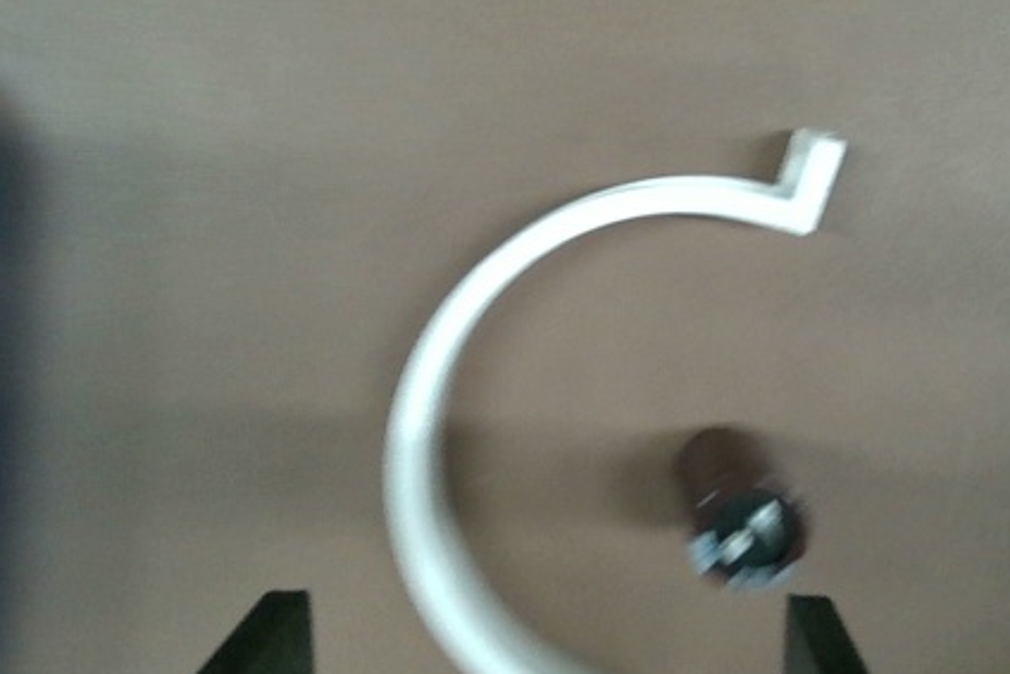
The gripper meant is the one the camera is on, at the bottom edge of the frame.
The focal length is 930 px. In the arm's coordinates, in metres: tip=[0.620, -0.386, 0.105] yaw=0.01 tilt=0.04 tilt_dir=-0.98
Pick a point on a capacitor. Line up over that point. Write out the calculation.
Capacitor: at (749, 532)
Spot straight below the gripper: (563, 478)
Offset right in the image: about 0.046 m
Offset up in the image: about 0.000 m
Image right, in the arm's axes = (cos(yaw), sin(yaw)) = (cos(0.01), sin(0.01)) = (1.000, 0.010)
Image up, in the arm's axes = (-sin(yaw), cos(yaw)) = (-0.010, 1.000)
Move = offset right * image right + offset up * image up = 0.046 * (1.000, 0.010) + 0.000 * (-0.010, 1.000) = (0.046, 0.000) m
Target = tip + move = (0.620, -0.386) + (0.046, 0.000) = (0.666, -0.386) m
Length of the move = sqrt(0.046^2 + 0.000^2) = 0.046 m
Already lined up (within 0.02 m)? 0.046 >= 0.02, so no
